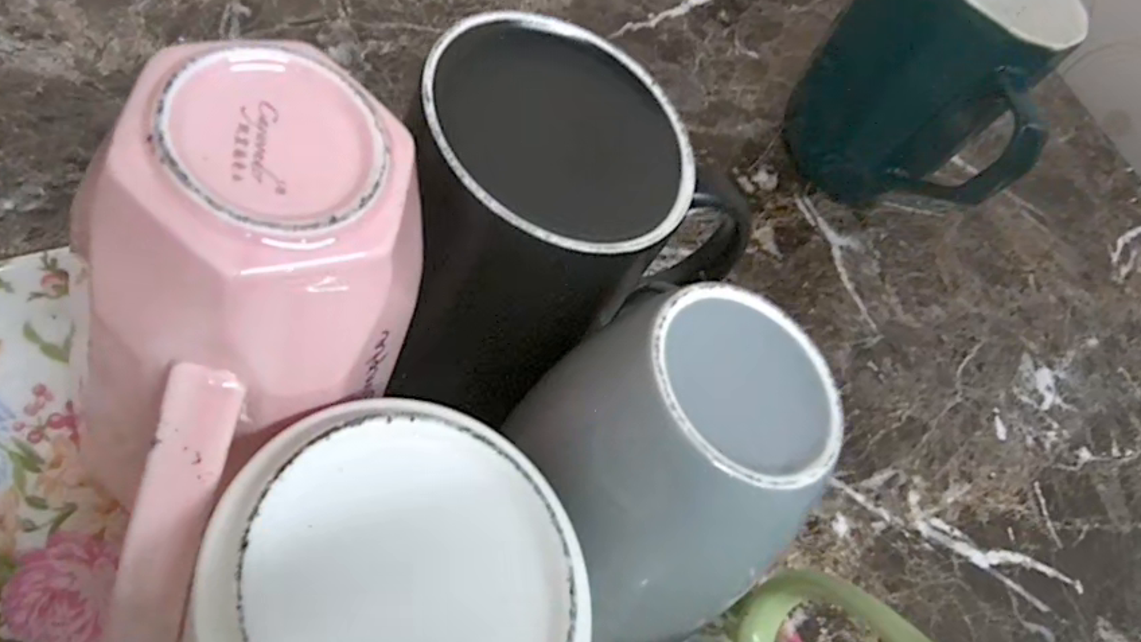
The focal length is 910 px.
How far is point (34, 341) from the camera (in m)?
0.26
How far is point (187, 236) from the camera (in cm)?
17.0
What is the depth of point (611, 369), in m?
0.21
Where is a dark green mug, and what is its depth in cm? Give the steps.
Position in the image: (900, 77)
Edge pixels: (844, 11), (1045, 142)
Size in the image = √((1045 - 844)² + (142 - 11)²) = 240 px
Actual size ≈ 9.5 cm
Depth = focal length · actual size / size in the image = 910 · 9.5 / 240 = 36.0 cm
